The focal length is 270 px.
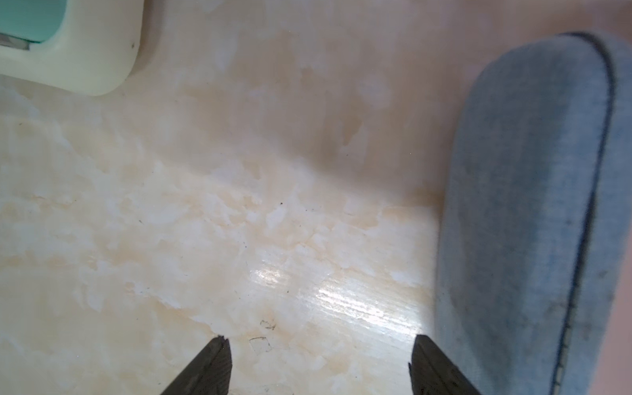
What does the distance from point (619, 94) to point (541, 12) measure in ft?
0.222

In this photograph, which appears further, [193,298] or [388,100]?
[193,298]

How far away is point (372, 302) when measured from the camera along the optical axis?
0.148 m

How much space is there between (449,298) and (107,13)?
7.06 inches

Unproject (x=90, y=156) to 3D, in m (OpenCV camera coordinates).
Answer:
(-0.130, -0.022, 0.153)

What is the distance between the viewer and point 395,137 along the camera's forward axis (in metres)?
0.130

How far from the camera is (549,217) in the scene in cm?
7.4

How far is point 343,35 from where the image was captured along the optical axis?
0.406ft

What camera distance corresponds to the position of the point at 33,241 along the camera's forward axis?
171 millimetres

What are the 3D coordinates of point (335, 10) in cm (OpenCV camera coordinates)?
(0.9, -7.9, 12.2)

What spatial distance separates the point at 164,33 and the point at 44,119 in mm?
90

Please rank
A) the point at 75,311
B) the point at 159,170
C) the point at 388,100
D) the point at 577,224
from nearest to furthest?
the point at 577,224 < the point at 388,100 < the point at 159,170 < the point at 75,311

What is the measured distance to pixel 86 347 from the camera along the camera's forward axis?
18.4 centimetres

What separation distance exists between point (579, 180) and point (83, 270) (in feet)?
0.814

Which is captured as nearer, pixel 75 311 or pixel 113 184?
pixel 113 184

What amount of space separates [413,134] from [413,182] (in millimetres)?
22

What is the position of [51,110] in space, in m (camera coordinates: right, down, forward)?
(-0.150, -0.046, 0.151)

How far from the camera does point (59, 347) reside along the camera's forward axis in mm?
188

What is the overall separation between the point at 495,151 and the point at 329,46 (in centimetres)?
8.2

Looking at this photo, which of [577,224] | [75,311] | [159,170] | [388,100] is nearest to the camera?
[577,224]

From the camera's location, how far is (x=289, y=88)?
0.131 meters

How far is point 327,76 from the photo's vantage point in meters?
0.128

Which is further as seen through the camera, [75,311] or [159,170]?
[75,311]
